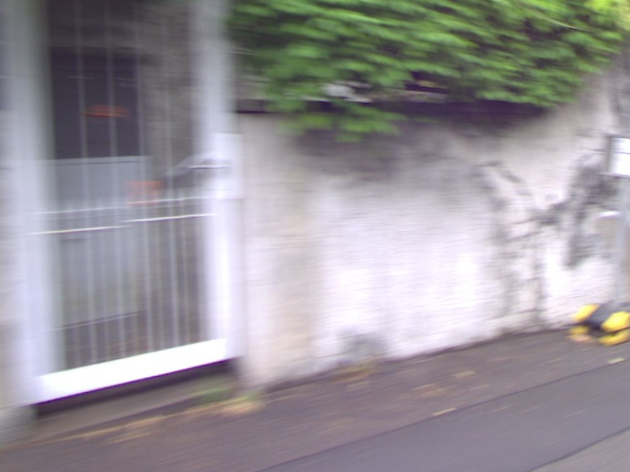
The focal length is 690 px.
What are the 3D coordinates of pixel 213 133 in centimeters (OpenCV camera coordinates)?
(-58, -57, 404)

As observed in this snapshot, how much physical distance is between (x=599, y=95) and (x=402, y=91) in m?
2.37

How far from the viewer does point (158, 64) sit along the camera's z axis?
12.4 feet

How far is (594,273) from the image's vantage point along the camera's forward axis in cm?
589

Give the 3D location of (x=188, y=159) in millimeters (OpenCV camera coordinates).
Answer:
(-687, -408, 3894)

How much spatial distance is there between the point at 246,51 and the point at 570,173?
3067 millimetres

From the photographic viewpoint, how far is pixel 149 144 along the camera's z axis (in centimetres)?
569

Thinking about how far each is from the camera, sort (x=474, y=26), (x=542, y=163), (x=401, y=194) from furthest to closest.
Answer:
(x=542, y=163) > (x=401, y=194) > (x=474, y=26)

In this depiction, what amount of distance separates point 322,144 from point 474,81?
1113 mm

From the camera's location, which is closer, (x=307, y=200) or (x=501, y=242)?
(x=307, y=200)

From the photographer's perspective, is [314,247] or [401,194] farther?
[401,194]

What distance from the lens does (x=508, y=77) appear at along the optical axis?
16.0 ft

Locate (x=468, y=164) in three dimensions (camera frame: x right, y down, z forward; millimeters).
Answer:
(1144, -508, 5023)

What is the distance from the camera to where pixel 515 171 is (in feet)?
17.3

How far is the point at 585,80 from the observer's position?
5656mm

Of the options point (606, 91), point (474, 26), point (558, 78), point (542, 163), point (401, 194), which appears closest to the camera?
point (474, 26)

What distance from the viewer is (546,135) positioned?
5469 millimetres

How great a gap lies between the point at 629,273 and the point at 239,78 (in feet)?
13.9

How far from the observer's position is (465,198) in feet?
16.4

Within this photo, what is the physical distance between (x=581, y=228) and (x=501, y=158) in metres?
1.13

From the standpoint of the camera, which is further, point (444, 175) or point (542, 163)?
point (542, 163)

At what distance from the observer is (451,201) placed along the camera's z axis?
194 inches

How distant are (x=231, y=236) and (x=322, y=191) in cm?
62
